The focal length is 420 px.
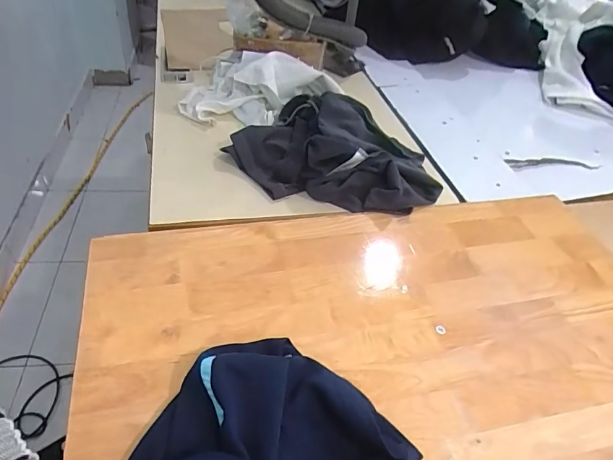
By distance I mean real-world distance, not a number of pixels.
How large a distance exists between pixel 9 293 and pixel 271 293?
1.16 meters

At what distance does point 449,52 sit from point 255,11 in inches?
23.89

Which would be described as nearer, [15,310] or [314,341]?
[314,341]

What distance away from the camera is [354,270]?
60.3cm

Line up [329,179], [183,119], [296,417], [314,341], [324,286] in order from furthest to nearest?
[183,119] → [329,179] → [324,286] → [314,341] → [296,417]

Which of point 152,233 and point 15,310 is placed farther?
point 15,310

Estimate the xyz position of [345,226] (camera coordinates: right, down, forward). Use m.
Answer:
(0.060, -0.005, 0.670)

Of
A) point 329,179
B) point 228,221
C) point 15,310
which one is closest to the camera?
point 228,221

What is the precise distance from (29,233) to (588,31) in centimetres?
183.9

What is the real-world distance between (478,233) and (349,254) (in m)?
0.23

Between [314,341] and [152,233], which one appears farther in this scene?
[152,233]

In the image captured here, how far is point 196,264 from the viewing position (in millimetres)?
570

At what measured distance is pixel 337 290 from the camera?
1.902 ft

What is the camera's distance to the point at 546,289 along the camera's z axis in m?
0.63

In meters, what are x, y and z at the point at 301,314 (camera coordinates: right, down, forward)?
(-0.007, 0.109, 0.539)

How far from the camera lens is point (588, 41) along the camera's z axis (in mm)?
1192

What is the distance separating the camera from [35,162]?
153.2 centimetres

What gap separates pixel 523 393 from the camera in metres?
0.51

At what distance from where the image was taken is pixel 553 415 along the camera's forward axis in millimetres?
498

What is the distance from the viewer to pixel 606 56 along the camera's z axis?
1.16 metres

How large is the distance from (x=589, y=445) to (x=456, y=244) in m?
0.30

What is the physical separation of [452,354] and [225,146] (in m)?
0.51

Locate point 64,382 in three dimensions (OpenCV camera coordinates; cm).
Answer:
(-68.4, 43.0, 113.3)
